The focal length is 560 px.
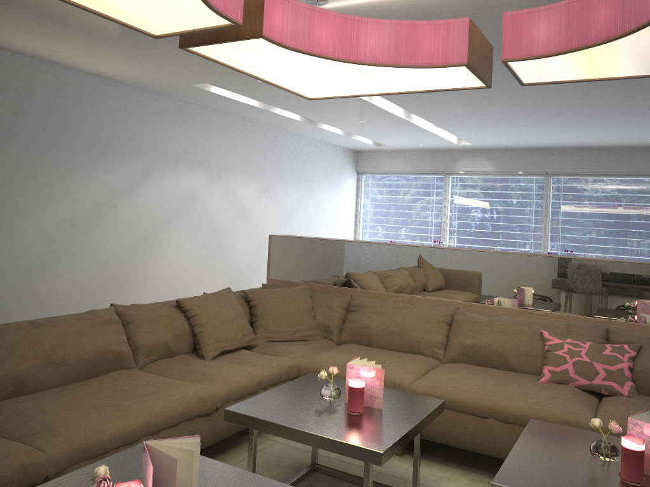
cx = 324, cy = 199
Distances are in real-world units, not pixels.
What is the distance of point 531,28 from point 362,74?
0.84 meters

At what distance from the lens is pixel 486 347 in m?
3.00

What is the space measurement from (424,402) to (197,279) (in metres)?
5.33

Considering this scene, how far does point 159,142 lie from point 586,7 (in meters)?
5.28

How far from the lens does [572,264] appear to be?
125 inches

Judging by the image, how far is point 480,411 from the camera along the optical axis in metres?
2.53

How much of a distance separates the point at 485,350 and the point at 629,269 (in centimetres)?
89

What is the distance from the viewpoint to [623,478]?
169cm

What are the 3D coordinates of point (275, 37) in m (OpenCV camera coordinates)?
(-0.21, -0.69, 2.40)

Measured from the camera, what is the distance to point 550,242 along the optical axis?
9.42 meters

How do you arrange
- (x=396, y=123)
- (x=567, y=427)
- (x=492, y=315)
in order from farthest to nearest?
(x=396, y=123)
(x=492, y=315)
(x=567, y=427)

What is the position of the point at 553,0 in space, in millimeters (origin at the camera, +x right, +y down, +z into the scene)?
(1342, -1165, 3291)

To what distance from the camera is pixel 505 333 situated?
3.00m

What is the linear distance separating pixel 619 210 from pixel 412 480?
7.95m

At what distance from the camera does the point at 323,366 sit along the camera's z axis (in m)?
2.97

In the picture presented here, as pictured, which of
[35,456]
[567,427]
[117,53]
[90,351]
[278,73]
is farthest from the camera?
[117,53]

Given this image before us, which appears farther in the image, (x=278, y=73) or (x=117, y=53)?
(x=117, y=53)

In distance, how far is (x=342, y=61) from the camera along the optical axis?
2636 millimetres

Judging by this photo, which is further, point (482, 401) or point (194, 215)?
point (194, 215)

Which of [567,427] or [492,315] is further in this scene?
[492,315]

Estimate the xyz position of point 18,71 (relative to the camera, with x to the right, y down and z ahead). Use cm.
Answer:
(-279, -116, 510)

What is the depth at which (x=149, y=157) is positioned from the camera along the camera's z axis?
648cm

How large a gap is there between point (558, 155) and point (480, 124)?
2581 millimetres
